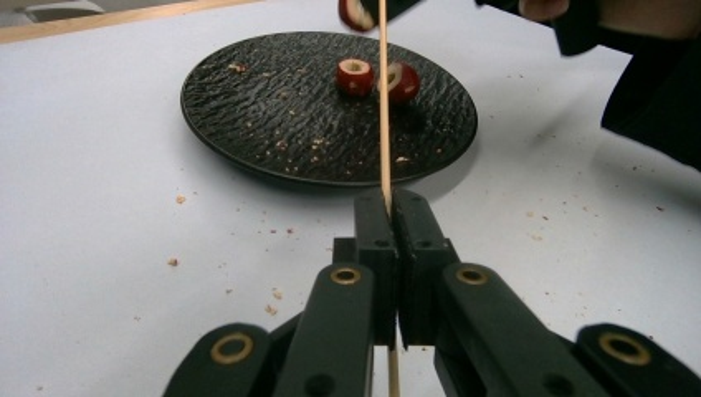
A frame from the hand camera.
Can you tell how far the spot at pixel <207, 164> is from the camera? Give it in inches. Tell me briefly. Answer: 8.8 inches or so.
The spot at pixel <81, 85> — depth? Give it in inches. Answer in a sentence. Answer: The camera is 10.7 inches from the spot at pixel <81, 85>.
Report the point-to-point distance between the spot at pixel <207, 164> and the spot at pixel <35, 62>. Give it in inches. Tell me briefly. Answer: 7.7 inches
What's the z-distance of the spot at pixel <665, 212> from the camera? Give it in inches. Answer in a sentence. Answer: That's 9.4 inches.
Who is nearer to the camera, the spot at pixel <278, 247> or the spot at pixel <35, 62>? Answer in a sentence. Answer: The closer one is the spot at pixel <278, 247>.
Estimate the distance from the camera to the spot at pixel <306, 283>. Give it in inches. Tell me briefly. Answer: 6.8 inches or so.
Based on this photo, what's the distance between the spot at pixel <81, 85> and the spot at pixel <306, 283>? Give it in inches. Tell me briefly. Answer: Roughly 9.6 inches in a straight line.
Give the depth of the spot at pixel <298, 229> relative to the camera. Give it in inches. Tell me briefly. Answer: 7.7 inches or so.
